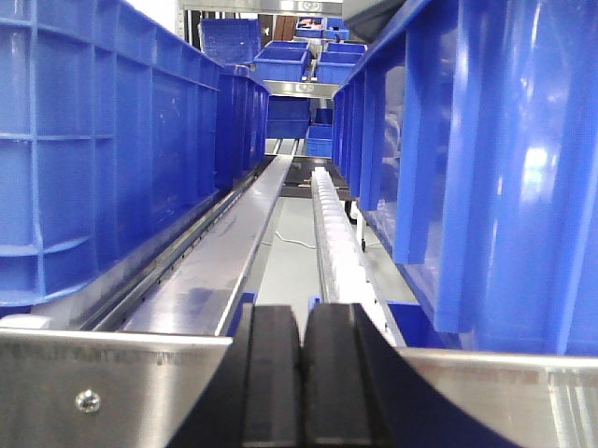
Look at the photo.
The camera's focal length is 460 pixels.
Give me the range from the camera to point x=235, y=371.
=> roughly 8.5 centimetres
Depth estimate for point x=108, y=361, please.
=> roughly 19.0 centimetres
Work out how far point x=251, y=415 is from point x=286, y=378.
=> roughly 1.1 centimetres
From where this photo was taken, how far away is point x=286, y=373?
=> roughly 8.4 centimetres
